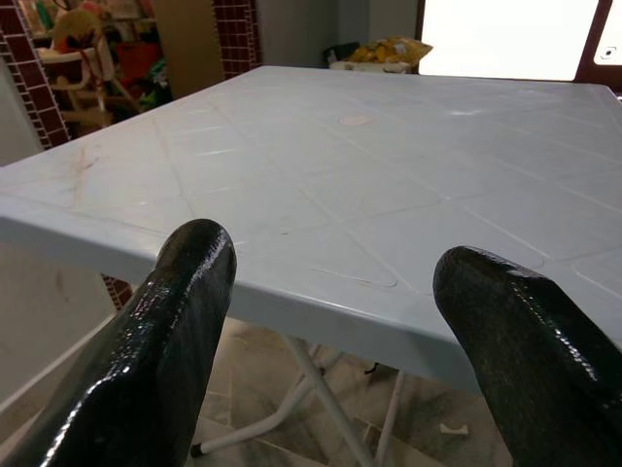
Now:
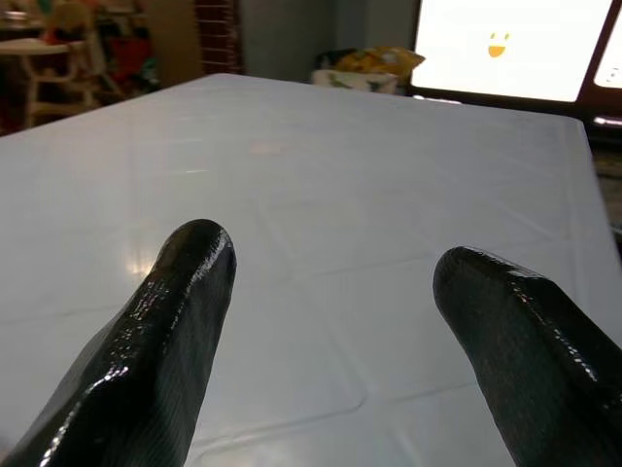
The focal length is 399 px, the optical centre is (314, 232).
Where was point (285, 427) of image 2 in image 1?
hidden
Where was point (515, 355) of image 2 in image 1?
on the gripper
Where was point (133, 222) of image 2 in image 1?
[285, 178]
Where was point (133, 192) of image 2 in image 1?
[265, 159]
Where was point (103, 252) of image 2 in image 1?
[278, 199]
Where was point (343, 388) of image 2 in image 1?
[533, 261]
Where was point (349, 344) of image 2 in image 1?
[520, 238]
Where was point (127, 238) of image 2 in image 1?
[290, 189]
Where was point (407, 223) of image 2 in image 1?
[511, 165]
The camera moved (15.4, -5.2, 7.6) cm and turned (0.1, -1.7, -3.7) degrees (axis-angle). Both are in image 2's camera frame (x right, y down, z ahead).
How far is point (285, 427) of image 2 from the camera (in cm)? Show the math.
In image 1: hidden, so can't triangulate
Depth: about 19.6 cm
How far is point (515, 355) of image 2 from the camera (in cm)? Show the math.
In image 1: it moves with the camera, so can't triangulate
Depth: about 7.2 cm
